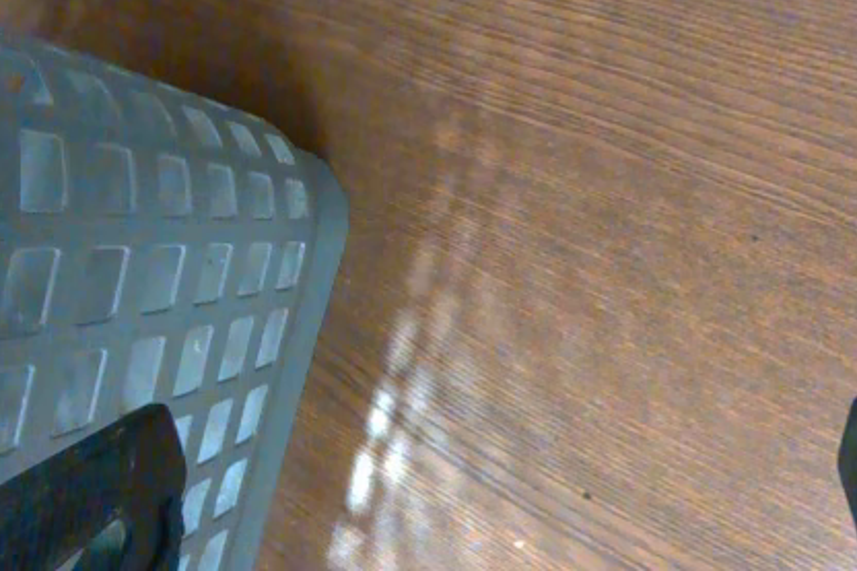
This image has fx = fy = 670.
<question>Determine whether the grey basket @ (x=42, y=304) is within 380 mm of the end-effector fingertips.</question>
<answer>yes</answer>
